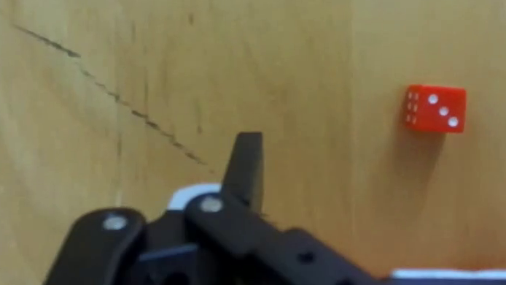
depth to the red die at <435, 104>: 7 inches
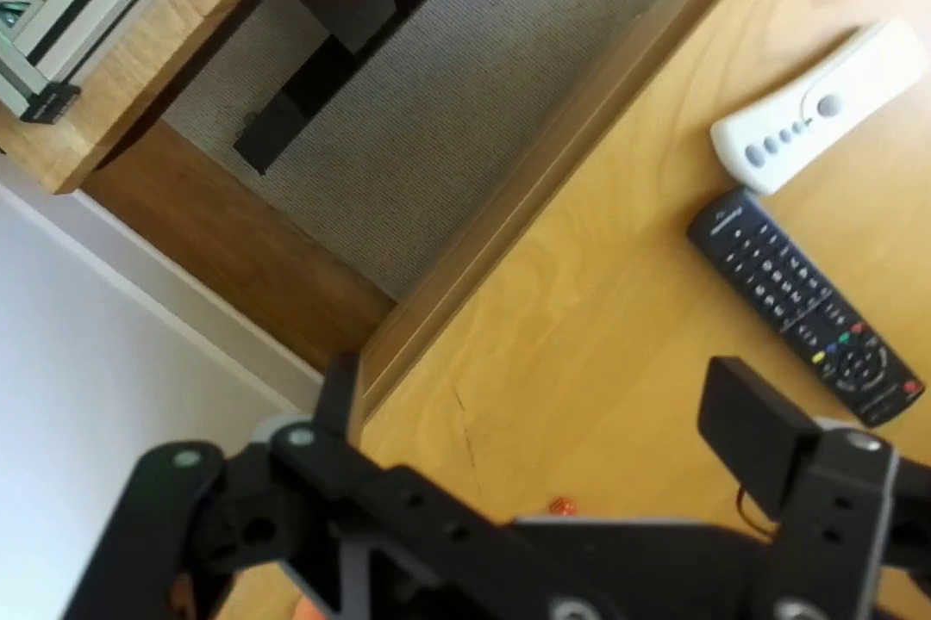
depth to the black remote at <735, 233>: 17 inches
